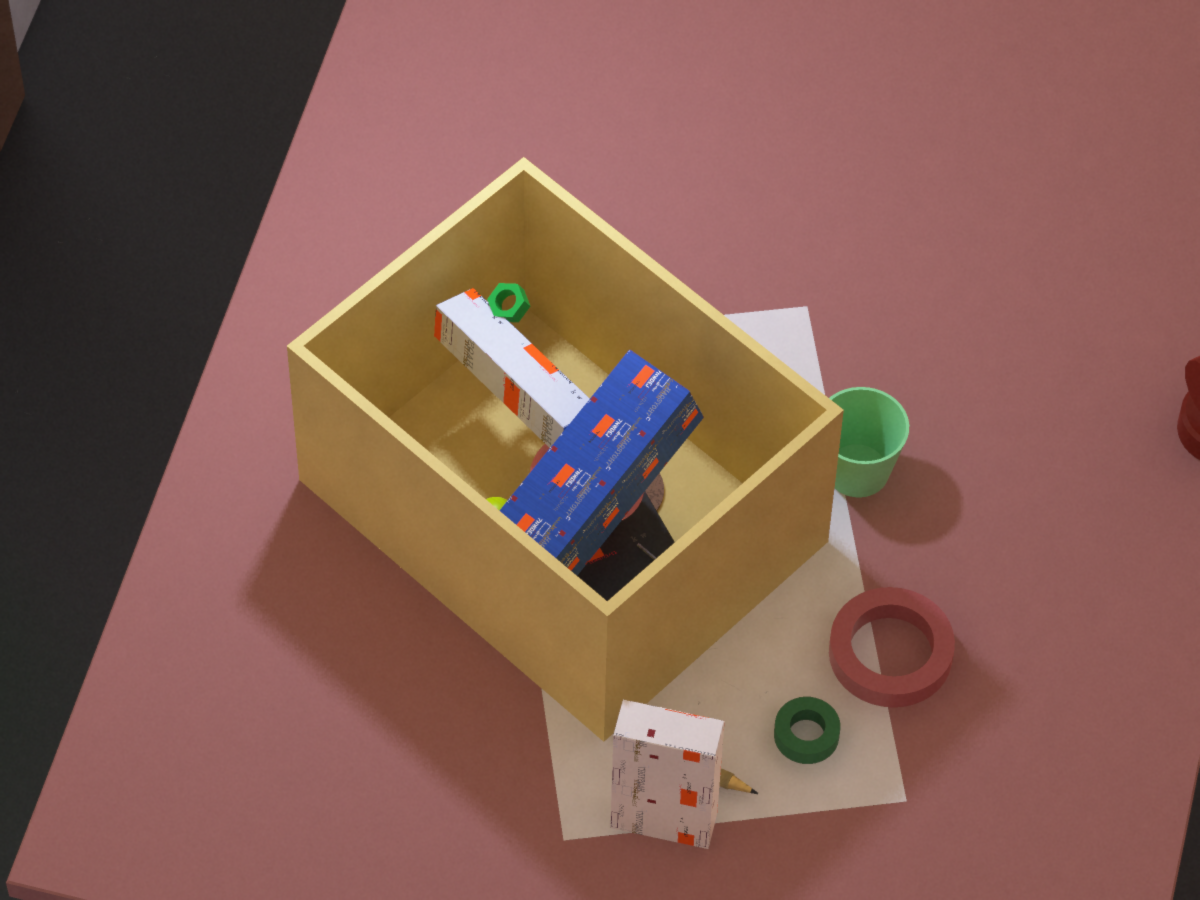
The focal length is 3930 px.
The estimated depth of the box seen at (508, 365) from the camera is 3.6 meters.
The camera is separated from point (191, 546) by 3.7 meters.
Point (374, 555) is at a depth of 3.6 meters.
